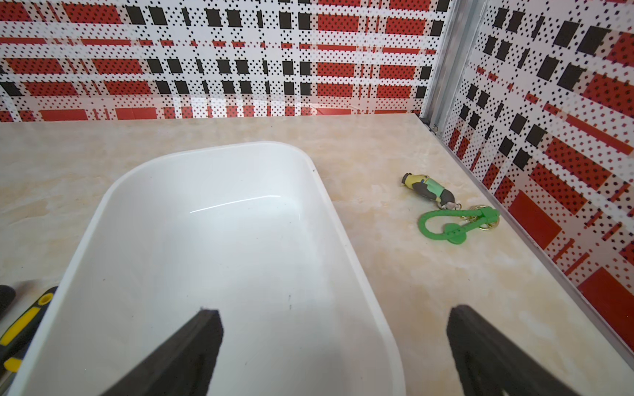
viewer distance to pixel (305, 136) - 40.9 centimeters
the box at (225, 256) depth value - 23.8 centimeters
which farther pixel (558, 150) vs pixel (495, 171) - Pixel (495, 171)
pixel (57, 333) camera distance - 14.1 centimeters
sensor-to-pixel (356, 264) distance - 15.8 centimeters
